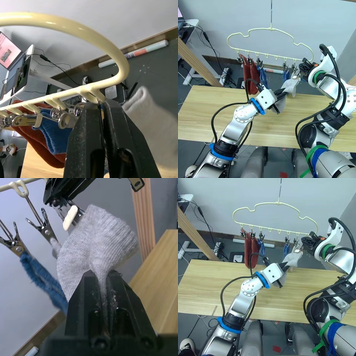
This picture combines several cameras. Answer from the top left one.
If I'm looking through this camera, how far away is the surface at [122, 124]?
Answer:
2.7 in
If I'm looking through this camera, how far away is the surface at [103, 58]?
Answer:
50.3 in
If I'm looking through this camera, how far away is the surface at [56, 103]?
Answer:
3.9 in
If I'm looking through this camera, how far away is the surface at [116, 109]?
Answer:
3.1 in
